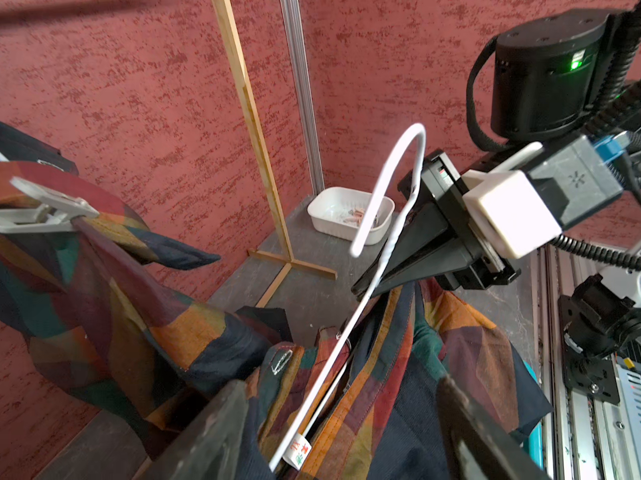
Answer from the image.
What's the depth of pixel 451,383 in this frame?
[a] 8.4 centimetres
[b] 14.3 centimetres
a
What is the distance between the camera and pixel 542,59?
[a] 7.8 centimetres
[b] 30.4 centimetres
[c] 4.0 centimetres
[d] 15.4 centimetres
d
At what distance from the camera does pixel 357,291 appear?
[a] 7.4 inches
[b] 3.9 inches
a
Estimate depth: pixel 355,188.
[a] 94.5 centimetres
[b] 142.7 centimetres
a
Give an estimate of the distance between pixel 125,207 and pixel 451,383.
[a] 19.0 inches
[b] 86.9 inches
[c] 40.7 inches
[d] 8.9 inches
d
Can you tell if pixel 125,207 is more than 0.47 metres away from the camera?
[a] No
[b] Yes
a
